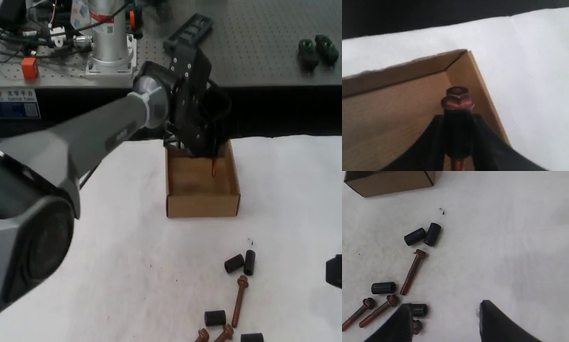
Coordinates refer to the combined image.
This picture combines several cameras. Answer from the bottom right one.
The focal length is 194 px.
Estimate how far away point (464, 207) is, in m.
0.30
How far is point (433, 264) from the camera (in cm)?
29.7
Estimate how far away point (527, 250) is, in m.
0.26
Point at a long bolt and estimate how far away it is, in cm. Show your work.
Pixel: (412, 271)
Edge pixels: (399, 292), (421, 250)
Apparent size = sqrt((421 - 399)^2 + (292 - 250)^2) = 47 px
Physical size ≈ 7.3 cm
Depth = focal length * physical size / apparent size = 194 * 7.3 / 47 = 30.1 cm
